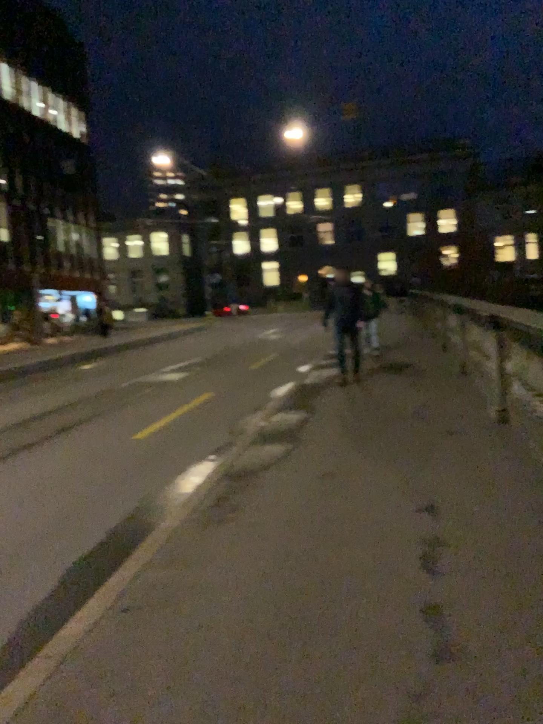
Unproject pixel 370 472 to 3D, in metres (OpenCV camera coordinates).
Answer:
(0.81, 0.95, 4.89)

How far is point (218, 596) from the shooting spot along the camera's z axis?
309 centimetres

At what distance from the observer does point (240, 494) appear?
15.5ft

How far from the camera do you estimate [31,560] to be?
4020 mm

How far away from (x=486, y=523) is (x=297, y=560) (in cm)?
115

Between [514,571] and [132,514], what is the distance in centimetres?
285

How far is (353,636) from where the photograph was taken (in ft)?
8.57

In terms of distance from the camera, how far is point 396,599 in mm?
2859

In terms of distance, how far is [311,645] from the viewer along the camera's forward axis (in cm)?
259

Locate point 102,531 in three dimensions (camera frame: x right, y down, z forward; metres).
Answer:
(-1.23, 1.29, 4.42)

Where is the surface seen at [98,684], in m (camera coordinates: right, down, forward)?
(-0.70, 1.35, 2.48)

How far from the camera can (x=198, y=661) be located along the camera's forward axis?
256 cm

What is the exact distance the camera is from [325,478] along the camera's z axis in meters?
4.90

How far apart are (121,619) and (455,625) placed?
5.18ft

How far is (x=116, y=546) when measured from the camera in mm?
4094
